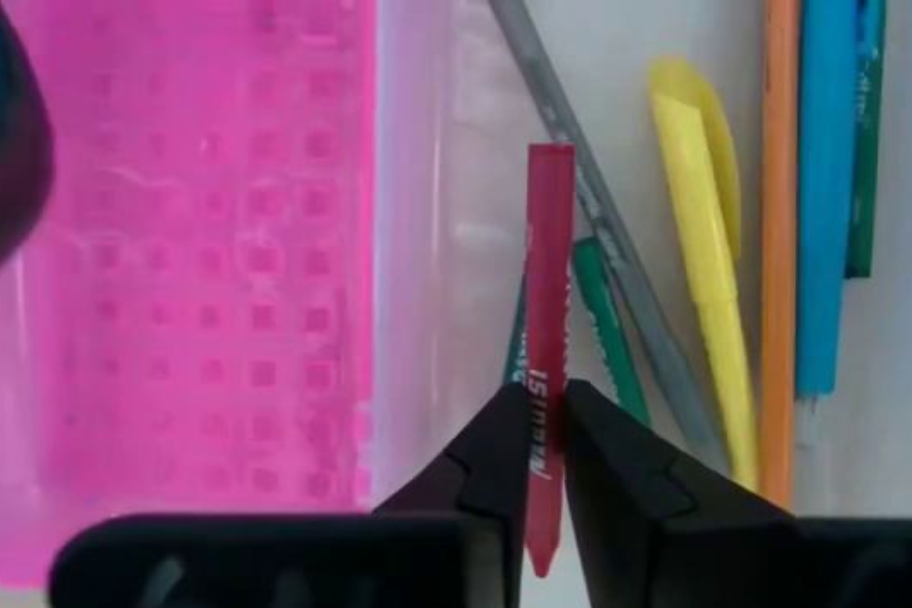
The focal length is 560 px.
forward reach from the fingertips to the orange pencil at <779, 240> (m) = 0.040
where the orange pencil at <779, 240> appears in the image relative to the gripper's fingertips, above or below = above
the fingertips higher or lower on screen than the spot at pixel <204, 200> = lower
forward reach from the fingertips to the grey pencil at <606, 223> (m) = 0.051
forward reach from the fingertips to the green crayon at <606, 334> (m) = 0.040
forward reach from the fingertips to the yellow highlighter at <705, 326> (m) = 0.037
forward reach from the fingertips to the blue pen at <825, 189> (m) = 0.042
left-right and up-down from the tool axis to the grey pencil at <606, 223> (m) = 0.018 to the right / 0.027 up
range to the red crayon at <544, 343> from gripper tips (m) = 0.020
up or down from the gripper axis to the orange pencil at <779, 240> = up
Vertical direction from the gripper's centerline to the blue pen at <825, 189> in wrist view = up
